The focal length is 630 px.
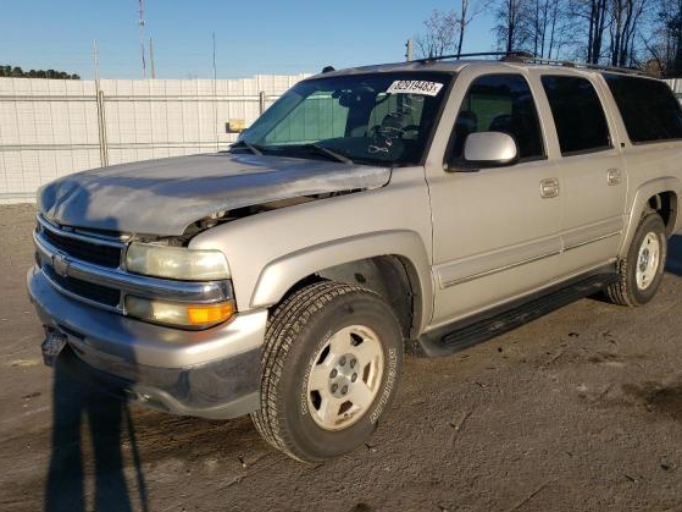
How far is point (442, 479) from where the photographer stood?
2976 mm

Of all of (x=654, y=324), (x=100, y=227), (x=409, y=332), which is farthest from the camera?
(x=654, y=324)

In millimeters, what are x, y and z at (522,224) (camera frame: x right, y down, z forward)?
(1159, -202, 3977)

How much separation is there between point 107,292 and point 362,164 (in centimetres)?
150

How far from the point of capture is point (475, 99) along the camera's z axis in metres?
3.86

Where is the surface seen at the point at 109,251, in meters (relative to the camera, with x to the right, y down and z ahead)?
(-1.07, -0.02, 2.92)

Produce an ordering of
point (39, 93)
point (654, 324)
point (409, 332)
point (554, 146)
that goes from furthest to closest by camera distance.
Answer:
point (39, 93), point (654, 324), point (554, 146), point (409, 332)

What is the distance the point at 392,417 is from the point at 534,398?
91 centimetres

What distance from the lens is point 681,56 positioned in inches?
1266

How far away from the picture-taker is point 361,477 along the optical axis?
9.93 ft

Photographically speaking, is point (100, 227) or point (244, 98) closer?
point (100, 227)

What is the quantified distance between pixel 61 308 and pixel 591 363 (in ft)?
11.1

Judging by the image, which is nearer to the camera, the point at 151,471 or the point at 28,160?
the point at 151,471

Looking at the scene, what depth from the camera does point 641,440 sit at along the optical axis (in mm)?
3291

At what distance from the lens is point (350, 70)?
448 centimetres

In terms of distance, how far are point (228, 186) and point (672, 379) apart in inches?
123

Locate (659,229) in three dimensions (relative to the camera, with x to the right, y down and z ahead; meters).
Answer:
(2.86, -0.24, 5.57)

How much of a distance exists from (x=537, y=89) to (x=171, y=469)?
10.8 feet

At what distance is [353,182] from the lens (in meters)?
3.20

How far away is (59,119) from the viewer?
1316cm

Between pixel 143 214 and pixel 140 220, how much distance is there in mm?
34

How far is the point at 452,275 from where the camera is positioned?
359 centimetres
